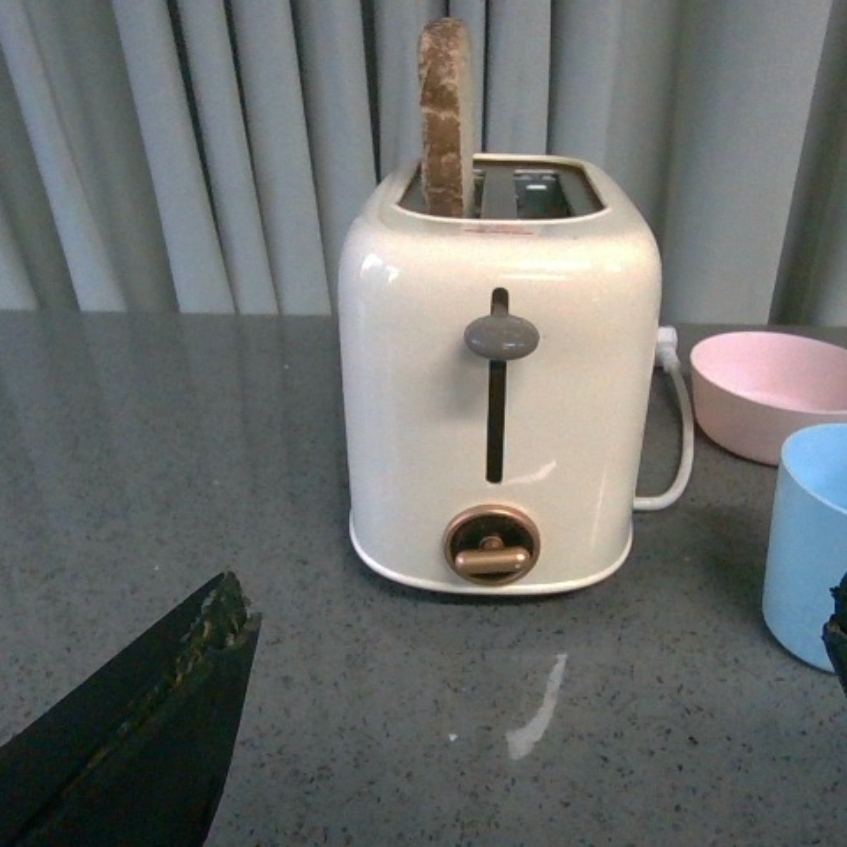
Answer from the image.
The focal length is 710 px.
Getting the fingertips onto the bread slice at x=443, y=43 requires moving 0.018 metres to the left, 0.064 metres up and 0.262 metres forward.
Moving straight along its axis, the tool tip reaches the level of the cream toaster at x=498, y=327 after 0.138 metres.
